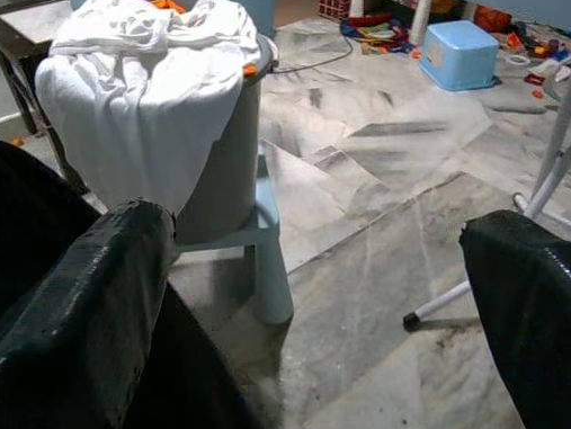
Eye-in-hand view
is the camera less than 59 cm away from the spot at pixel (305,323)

No

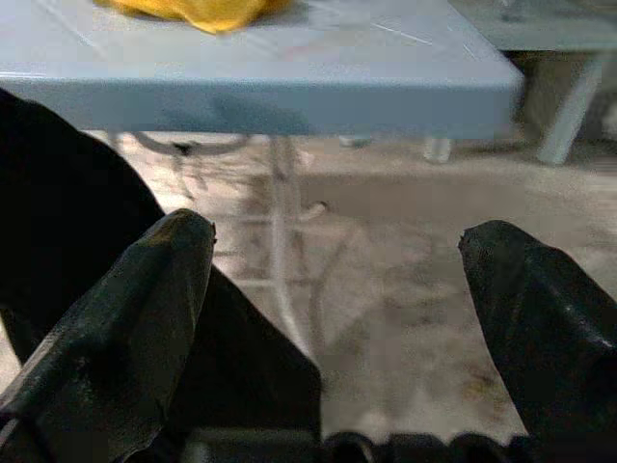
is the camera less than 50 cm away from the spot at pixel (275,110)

Yes

